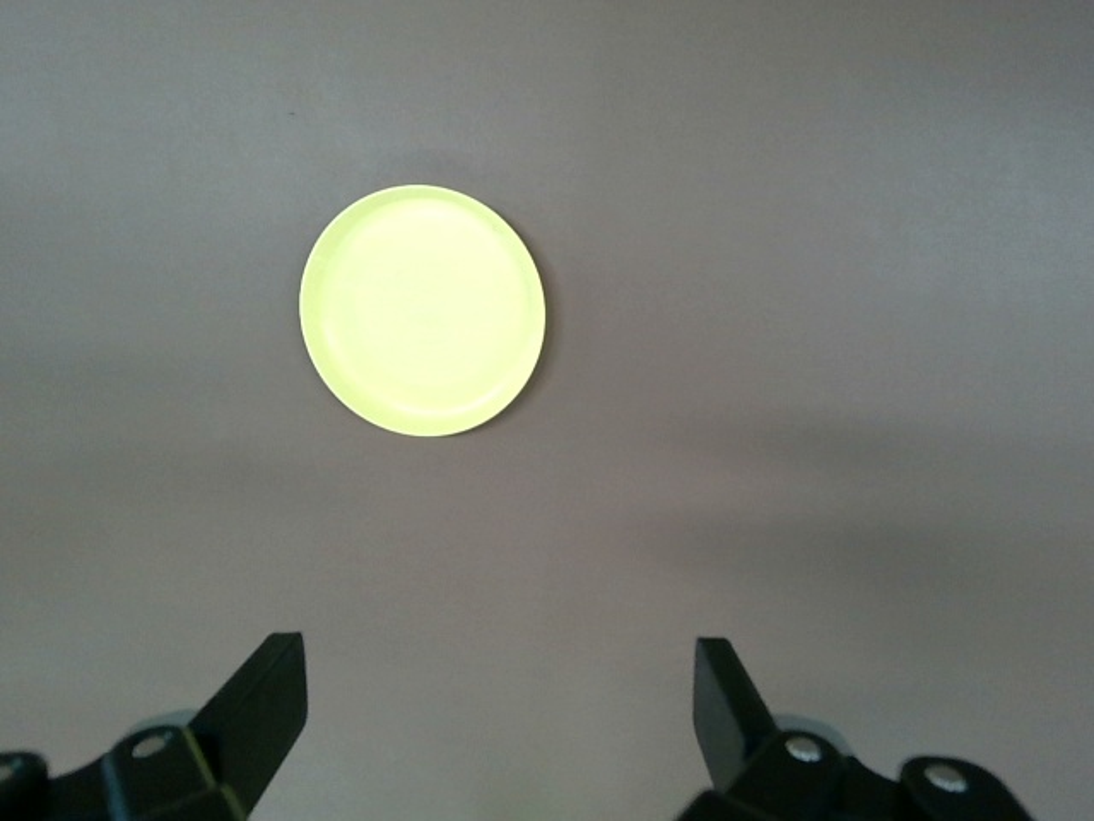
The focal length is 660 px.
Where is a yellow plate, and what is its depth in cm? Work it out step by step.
Location: (423, 315)
Opposite edges: (312, 255), (533, 366)
Apparent size = sqrt((533 - 312)^2 + (366 - 255)^2) = 247 px
Physical size: about 18.5 cm
Depth = focal length * physical size / apparent size = 660 * 18.5 / 247 = 49.4 cm
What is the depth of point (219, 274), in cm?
51.2
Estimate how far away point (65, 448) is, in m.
0.55
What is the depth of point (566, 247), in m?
0.49
